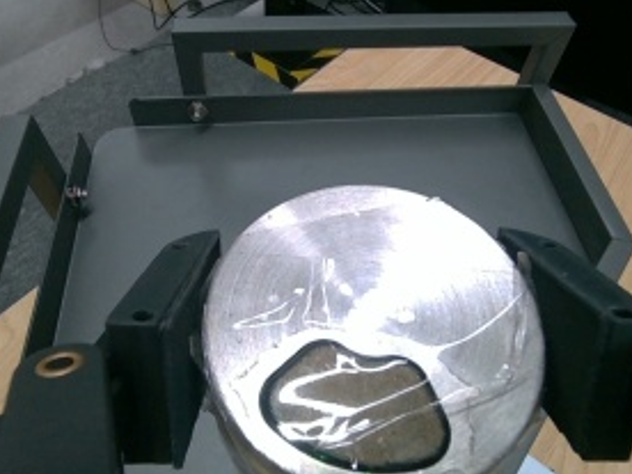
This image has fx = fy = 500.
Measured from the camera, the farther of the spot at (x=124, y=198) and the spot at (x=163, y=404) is the spot at (x=124, y=198).
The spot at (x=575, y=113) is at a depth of 55 cm.
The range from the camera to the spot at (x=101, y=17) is 169 cm.
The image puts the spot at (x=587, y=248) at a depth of 26 cm.
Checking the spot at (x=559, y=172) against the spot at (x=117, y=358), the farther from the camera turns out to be the spot at (x=559, y=172).
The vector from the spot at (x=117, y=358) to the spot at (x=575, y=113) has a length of 59 cm.
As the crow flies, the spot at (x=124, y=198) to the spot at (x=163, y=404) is 23 cm.
